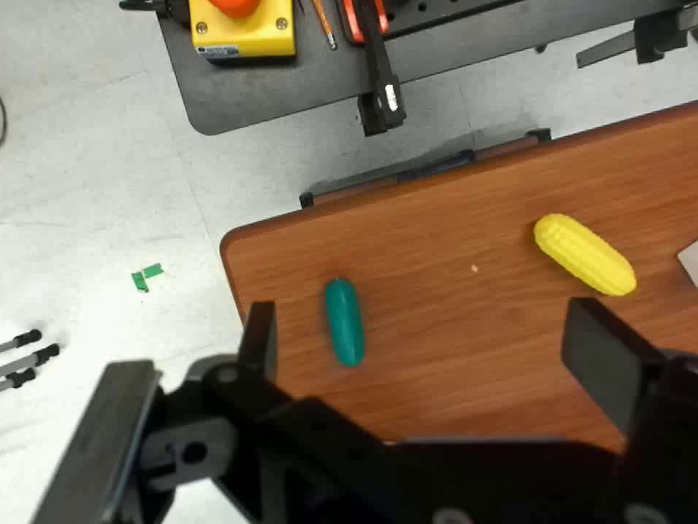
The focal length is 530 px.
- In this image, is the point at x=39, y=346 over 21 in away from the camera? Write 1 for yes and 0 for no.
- 1
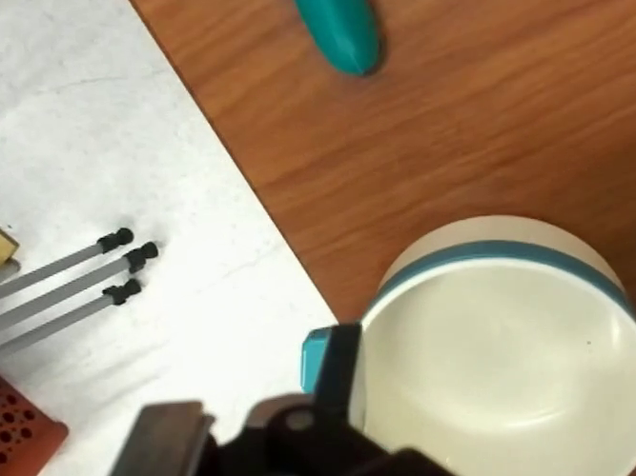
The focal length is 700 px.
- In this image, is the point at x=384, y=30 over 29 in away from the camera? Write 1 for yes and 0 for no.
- 0
